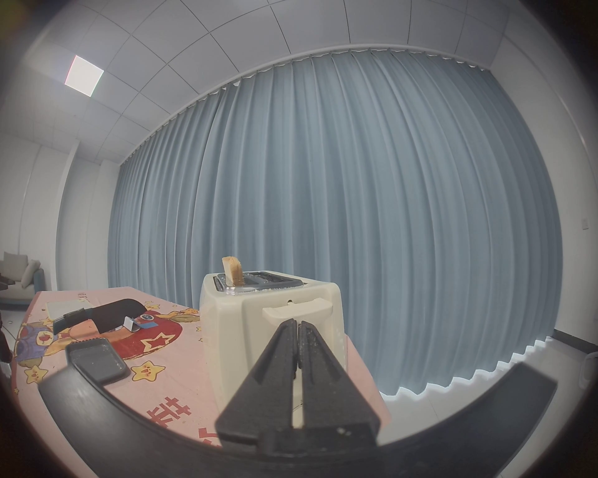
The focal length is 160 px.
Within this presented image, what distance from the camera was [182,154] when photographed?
4.452 feet

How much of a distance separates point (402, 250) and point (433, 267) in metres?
0.204

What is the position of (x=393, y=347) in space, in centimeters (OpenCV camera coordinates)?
(54.7, 63.1, 73.8)

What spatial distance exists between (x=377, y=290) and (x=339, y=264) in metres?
0.258

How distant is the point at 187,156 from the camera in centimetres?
128.2

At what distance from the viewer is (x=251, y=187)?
3.464 feet

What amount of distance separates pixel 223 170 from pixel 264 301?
1.310m

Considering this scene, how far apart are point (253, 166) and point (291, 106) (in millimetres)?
569

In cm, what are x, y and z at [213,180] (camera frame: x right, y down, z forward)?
(-70.3, -47.6, 118.9)

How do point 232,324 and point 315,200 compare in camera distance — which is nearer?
point 232,324

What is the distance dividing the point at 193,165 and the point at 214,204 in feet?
1.864

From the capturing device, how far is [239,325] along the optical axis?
97 mm

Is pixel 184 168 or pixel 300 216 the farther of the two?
pixel 184 168

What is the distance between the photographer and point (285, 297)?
117mm

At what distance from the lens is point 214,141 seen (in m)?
1.200

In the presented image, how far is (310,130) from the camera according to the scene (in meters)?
1.005

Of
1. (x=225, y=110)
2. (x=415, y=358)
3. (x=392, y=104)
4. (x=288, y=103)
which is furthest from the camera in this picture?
(x=225, y=110)

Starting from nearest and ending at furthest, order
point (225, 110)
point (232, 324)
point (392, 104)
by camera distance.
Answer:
point (232, 324) < point (392, 104) < point (225, 110)

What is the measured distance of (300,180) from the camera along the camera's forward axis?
96.7 cm

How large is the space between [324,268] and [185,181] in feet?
4.665

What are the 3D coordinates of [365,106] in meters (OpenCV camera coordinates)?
(0.458, -0.903, 0.865)

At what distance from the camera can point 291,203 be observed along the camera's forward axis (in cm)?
93.4

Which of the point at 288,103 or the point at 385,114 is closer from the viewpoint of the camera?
the point at 385,114
